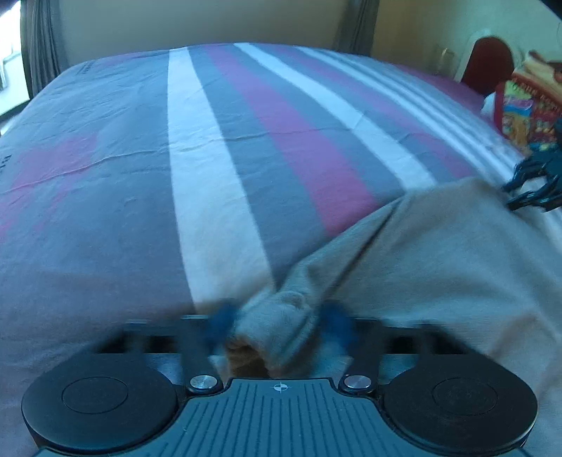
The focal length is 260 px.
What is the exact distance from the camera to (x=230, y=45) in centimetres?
51.8

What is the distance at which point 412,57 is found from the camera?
1328 mm

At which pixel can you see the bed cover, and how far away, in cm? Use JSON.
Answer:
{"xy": [218, 158], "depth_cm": 17.0}

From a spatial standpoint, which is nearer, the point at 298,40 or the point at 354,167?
the point at 354,167

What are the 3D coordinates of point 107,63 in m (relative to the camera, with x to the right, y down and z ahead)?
(-0.369, -0.380, 0.366)

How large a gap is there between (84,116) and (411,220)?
32.0 centimetres

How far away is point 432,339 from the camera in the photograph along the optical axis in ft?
0.254

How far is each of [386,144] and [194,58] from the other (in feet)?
1.285

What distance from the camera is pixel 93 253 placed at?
107 millimetres

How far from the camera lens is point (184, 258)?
116mm

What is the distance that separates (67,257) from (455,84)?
5.212 feet

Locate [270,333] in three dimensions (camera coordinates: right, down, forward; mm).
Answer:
(-4, 35, 96)

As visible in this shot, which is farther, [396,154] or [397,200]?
[396,154]

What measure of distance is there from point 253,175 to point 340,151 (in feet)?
0.276

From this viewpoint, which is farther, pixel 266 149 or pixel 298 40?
pixel 298 40

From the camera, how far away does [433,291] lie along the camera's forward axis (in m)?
0.130

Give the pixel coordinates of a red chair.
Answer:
(488, 63)

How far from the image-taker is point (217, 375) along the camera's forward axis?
6.3 centimetres

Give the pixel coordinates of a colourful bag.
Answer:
(530, 105)

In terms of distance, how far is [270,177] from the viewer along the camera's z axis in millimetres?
165
